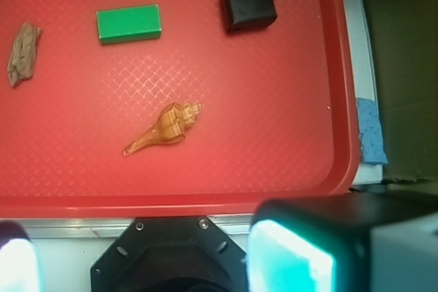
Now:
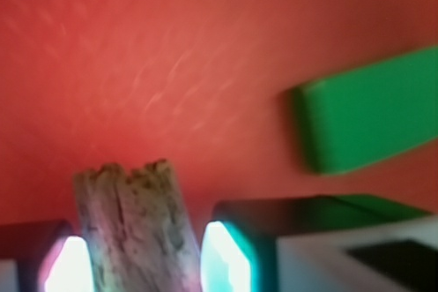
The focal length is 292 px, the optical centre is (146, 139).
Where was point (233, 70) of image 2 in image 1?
[86, 10]
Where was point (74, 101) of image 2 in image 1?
[35, 12]
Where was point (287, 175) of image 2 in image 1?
[97, 45]
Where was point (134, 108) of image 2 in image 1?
[53, 17]
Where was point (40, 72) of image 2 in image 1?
[28, 2]
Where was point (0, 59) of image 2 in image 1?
out of view
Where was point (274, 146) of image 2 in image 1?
[94, 35]
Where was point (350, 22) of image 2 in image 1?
[128, 1]
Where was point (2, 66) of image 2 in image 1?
out of view
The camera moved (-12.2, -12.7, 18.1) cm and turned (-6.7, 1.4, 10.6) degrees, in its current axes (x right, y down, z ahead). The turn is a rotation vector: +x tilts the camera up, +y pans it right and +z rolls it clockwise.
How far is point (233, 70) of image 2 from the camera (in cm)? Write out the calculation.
Same point in image 1: (86, 10)
Lens distortion: small
Corrected for the turn = (86, 10) rotated by (6.7, -1.4, -10.6) degrees = (47, -19)
Disparity in x = 47 - 233 = -186 px
Pixels from centre = 47 - 146 = -99 px
Depth = (focal length × move right - pixels from centre × move ahead) / disparity = (292 × (-12.2) - (-99) × 18.1) / (-186) = (-3562.4 - (-1791.9)) / (-186) = -1770.5 / (-186) = 9.5 cm
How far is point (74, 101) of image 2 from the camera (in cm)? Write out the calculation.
Same point in image 1: (35, 12)
Lens distortion: small
Corrected for the turn = (35, 12) rotated by (6.7, -1.4, -10.6) degrees = (-6, -7)
Disparity in y = -7 - 101 = -108 px
Pixels from centre = -7 - 139 = -146 px
Depth = (focal length × move down - pixels from centre × move ahead) / disparity = (292 × (-12.7) - (-146) × 18.1) / (-108) = (-3708.4 - (-2642.6)) / (-108) = -1065.8 / (-108) = 9.9 cm
